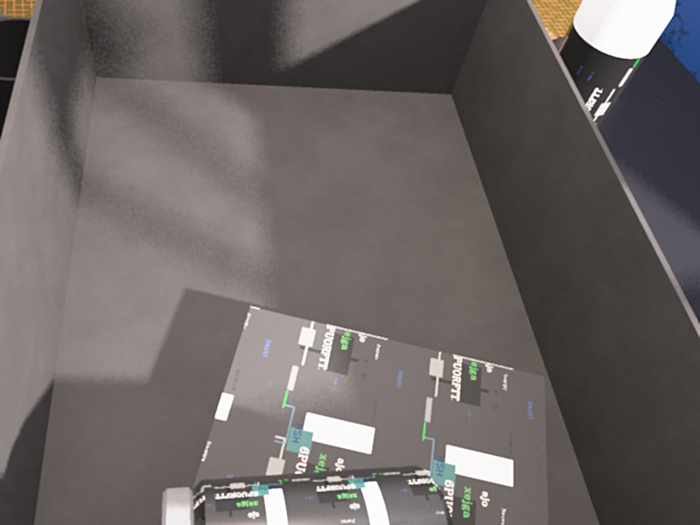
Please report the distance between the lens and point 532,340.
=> Estimated at 53.9 centimeters.
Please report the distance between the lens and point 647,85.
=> Estimated at 80.9 centimeters.
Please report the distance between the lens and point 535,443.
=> Estimated at 44.6 centimeters.
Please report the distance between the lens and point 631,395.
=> Estimated at 41.8 centimeters.
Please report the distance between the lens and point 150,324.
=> Estimated at 48.5 centimeters.
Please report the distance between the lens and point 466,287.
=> Estimated at 56.0 centimeters.
